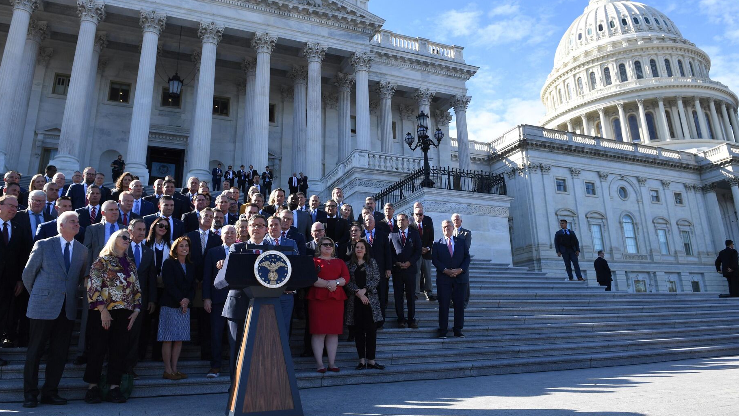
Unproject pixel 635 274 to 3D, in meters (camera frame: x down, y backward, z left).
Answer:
(5.41, -39.73, -21.73)

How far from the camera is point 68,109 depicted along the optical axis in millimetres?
22402

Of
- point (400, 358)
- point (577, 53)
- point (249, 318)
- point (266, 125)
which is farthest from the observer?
point (577, 53)

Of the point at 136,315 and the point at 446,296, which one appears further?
the point at 446,296

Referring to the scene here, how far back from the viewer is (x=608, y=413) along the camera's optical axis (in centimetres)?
454

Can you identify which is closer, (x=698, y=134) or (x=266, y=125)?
(x=266, y=125)

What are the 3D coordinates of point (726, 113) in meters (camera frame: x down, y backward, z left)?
(-12.96, -66.54, -48.84)

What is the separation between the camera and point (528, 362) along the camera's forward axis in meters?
7.98

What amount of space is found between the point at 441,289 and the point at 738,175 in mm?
49346

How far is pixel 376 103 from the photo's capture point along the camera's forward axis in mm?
34183

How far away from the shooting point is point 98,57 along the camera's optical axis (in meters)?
26.3

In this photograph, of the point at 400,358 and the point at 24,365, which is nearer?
the point at 24,365

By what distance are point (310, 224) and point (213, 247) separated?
3188 millimetres

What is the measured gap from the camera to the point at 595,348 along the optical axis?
30.1 ft

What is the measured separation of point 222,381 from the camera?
244 inches

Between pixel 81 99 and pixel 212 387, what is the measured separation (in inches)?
841

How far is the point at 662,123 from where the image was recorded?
63.9m

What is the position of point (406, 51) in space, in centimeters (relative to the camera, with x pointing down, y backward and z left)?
(-1060, -3308, -254)

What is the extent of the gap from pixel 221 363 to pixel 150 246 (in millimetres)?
1938

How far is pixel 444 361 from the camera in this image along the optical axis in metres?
7.92

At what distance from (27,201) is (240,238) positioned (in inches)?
234

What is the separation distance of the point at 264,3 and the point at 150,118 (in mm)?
9392

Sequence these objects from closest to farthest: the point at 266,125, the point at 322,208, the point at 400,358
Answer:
the point at 400,358, the point at 322,208, the point at 266,125
